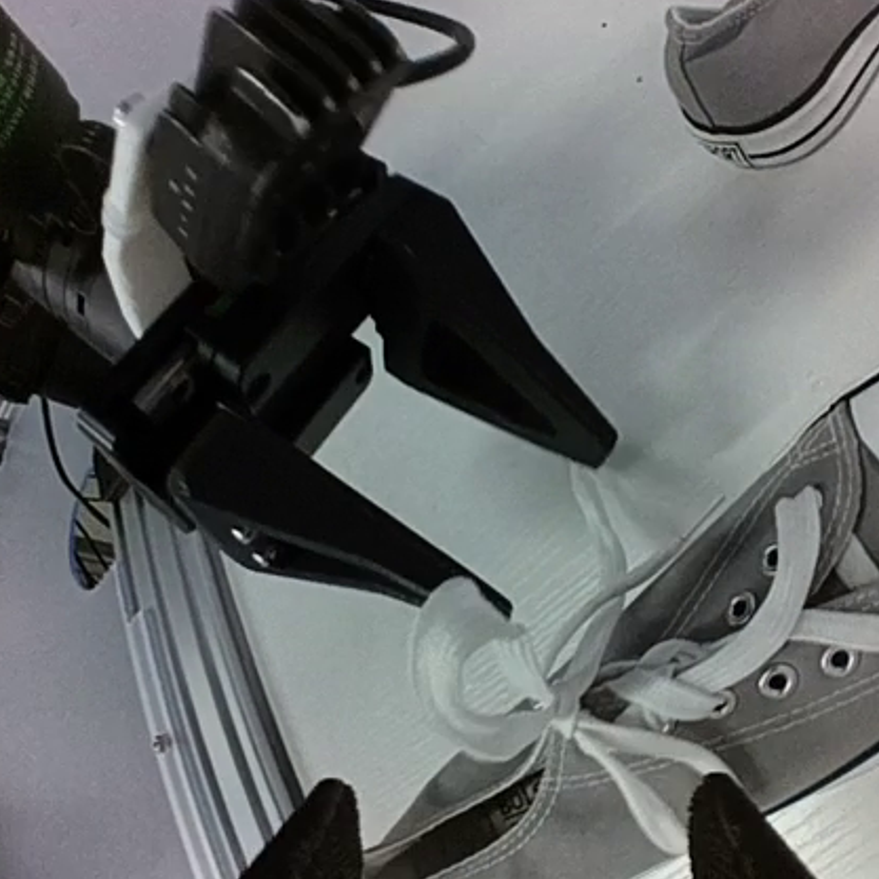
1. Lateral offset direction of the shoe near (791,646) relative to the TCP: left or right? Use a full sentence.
Relative to the gripper, the shoe near (791,646) is on the right.
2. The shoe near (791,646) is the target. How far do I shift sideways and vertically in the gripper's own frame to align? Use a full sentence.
In the gripper's own frame, pointing the fingers straight at the shoe near (791,646) calls for a shift of 0.063 m right and 0.031 m down.
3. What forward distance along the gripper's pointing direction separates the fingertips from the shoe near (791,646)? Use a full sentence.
The along-axis distance from the fingertips to the shoe near (791,646) works out to 0.065 m.
